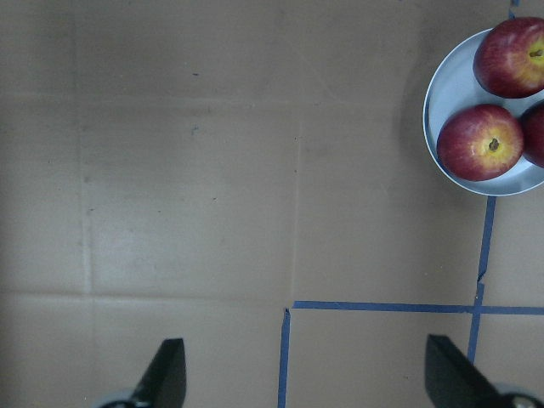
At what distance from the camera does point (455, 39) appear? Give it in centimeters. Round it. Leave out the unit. 44
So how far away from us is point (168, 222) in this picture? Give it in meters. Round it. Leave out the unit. 0.47
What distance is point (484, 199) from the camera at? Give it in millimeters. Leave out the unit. 470
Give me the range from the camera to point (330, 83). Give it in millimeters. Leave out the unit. 446
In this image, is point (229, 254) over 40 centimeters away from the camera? yes
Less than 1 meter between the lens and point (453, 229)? yes
